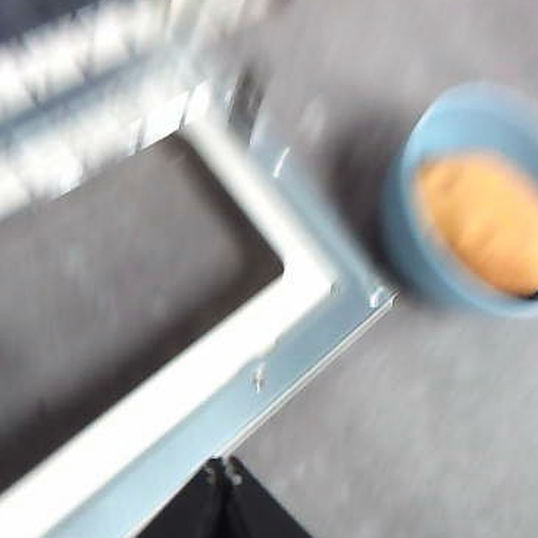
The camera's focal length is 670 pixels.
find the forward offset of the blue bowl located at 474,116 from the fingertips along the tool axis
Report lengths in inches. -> 11
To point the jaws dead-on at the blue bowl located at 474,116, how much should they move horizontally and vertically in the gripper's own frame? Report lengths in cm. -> 14 right, 6 up
